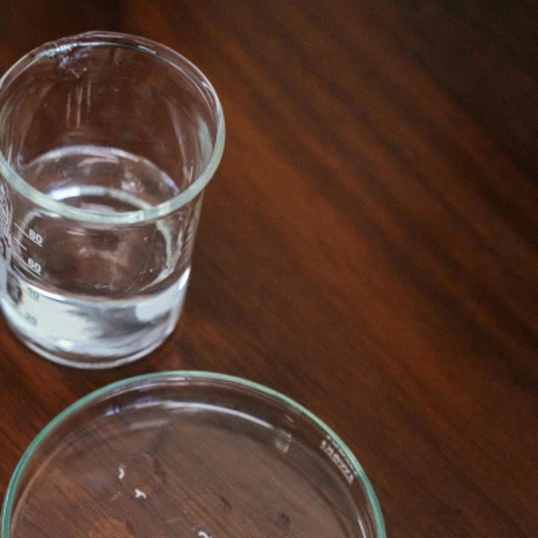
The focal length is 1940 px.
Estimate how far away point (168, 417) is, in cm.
51.9
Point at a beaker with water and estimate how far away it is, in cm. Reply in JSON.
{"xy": [98, 194], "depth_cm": 52.7}
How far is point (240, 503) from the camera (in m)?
0.507
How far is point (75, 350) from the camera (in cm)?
50.9
